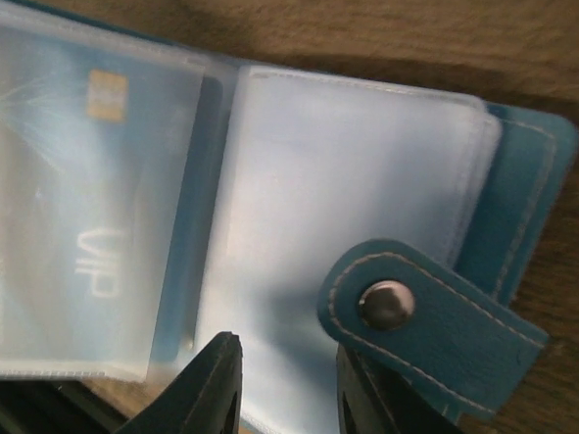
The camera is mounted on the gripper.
<question>Say the depth of point (98, 302). (in inches) Reply in plain English.</question>
<answer>From the viewpoint of this photo, point (98, 302) is 4.0 inches away.</answer>
<question>What's the length of the vector from point (525, 237) to point (347, 377) (inches)? Reply in plain English.</question>
<answer>The distance from point (525, 237) to point (347, 377) is 1.9 inches.</answer>
<question>Hey, which is nearer the camera, point (447, 115) or point (63, 306)? Reply in plain English.</question>
<answer>Between point (447, 115) and point (63, 306), the one closer to the camera is point (447, 115).</answer>
<question>How much distance lies between point (98, 302) and point (63, 306), point to point (inches)? Reply in plain English.</question>
<answer>The Euclidean distance from point (98, 302) to point (63, 306) measures 0.3 inches.</answer>
<question>Please report the distance between the lens and point (347, 377). (in inches) Reply in plain English.</question>
<answer>Measured from the camera, point (347, 377) is 3.3 inches away.</answer>
